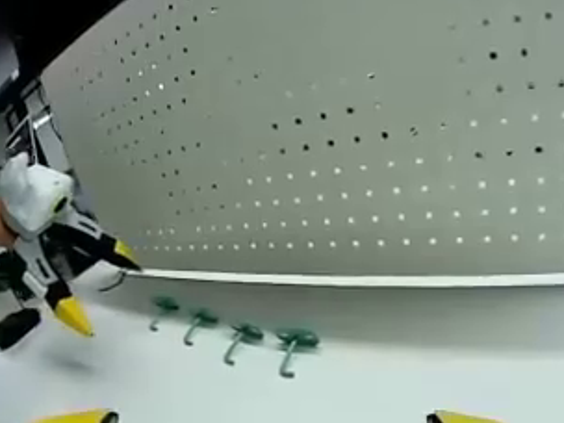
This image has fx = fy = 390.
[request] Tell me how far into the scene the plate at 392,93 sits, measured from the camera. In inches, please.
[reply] 12.0
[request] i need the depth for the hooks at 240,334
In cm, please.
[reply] 37.7
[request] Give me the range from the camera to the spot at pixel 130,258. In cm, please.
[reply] 47.0
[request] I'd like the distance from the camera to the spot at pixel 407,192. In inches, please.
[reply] 13.2
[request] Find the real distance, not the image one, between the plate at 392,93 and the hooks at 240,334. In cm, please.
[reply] 26.7
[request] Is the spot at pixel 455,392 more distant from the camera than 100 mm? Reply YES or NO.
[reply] YES
